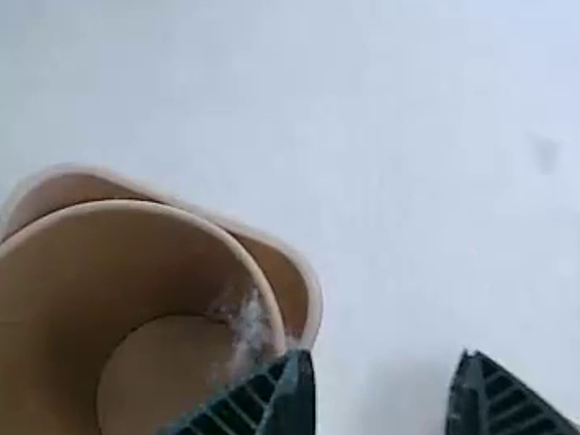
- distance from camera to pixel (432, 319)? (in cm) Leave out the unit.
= 30.9
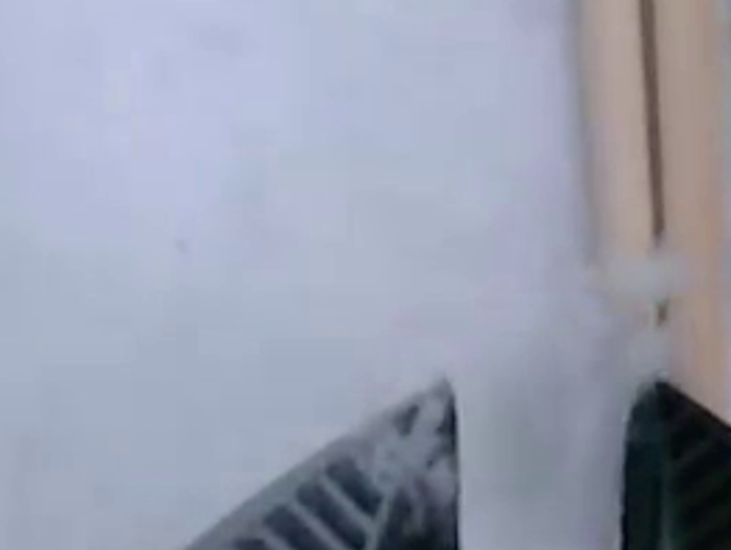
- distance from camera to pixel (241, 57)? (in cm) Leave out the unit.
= 12.9
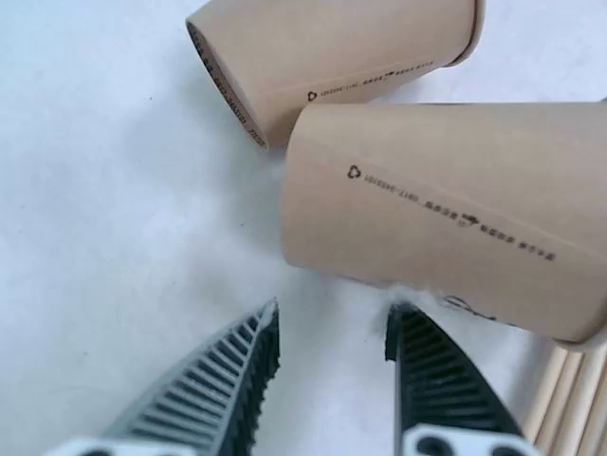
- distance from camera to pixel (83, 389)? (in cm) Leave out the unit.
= 13.8
